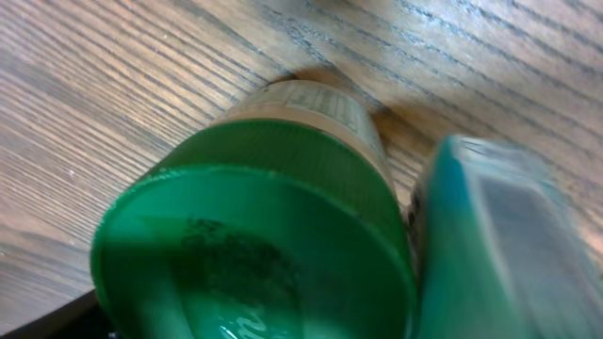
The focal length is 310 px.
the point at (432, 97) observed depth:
12 centimetres
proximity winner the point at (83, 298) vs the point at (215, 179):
The point at (215, 179)
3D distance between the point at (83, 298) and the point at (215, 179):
5 centimetres
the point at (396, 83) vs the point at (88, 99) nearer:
The point at (396, 83)
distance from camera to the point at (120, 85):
13 centimetres
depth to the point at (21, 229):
18 centimetres
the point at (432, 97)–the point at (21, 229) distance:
24 centimetres
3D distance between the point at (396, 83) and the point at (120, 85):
12 centimetres
